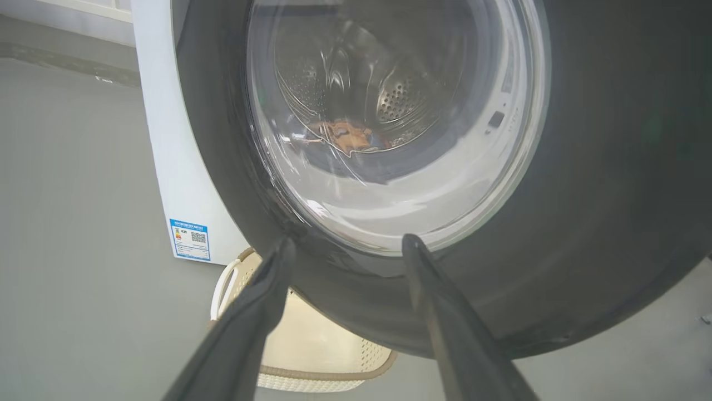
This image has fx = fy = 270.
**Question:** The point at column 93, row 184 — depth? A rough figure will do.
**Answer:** 63 cm

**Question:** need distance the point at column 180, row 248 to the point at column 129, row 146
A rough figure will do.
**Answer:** 46 cm

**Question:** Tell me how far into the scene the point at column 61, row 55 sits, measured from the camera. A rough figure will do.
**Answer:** 85 cm

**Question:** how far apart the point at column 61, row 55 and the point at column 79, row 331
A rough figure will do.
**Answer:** 99 cm

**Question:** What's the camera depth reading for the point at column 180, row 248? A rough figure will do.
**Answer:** 52 cm

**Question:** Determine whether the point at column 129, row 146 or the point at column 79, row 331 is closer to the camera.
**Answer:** the point at column 79, row 331

